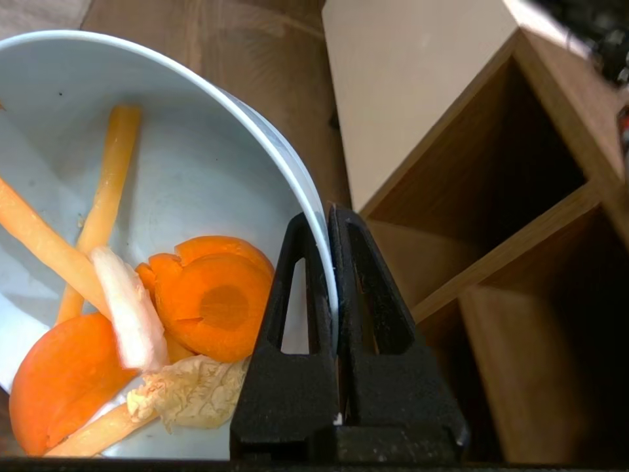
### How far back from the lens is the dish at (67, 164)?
Relative to the camera, the dish at (67, 164) sits at a depth of 0.147 m.

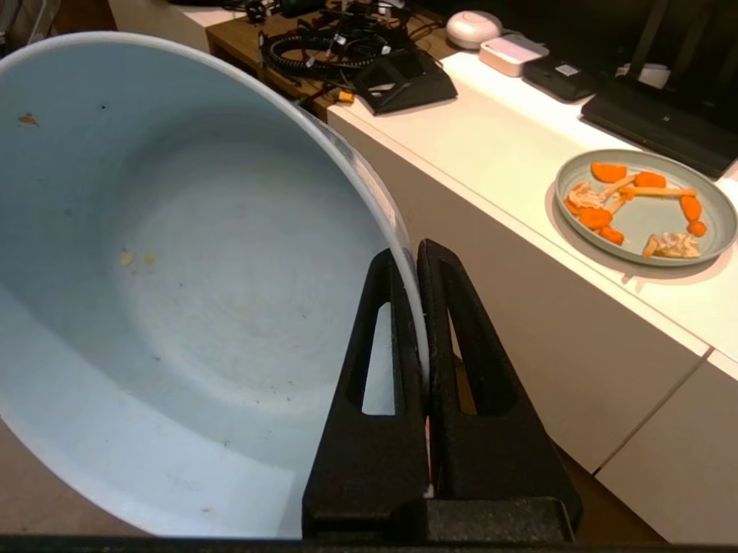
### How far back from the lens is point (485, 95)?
Relative to the camera, point (485, 95) sits at a depth of 0.767 m.

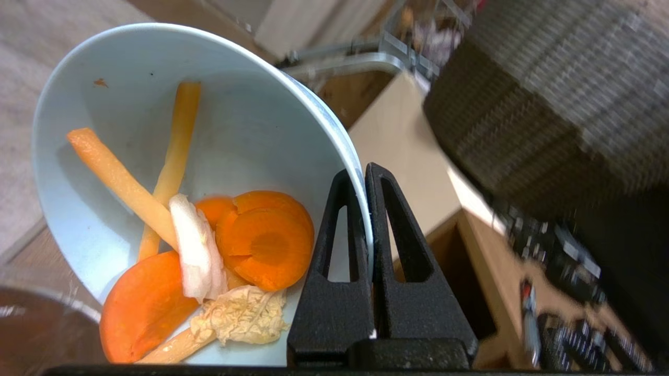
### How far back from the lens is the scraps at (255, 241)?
Relative to the camera, the scraps at (255, 241) sits at a depth of 0.160 m.

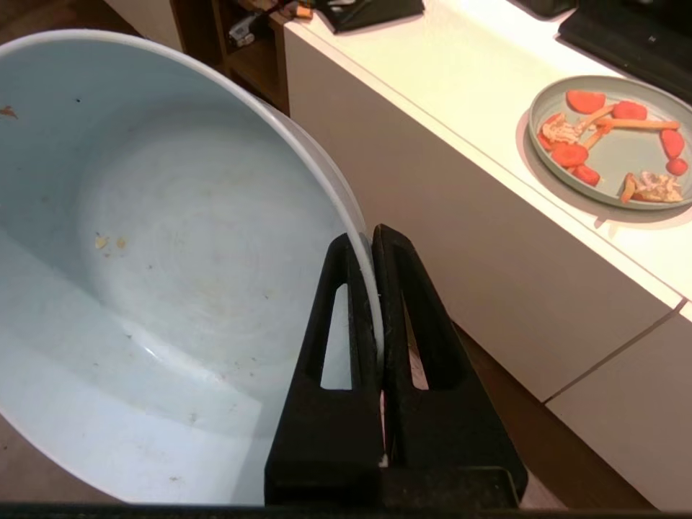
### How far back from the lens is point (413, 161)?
Relative to the camera, point (413, 161) sits at a depth of 0.595 m.

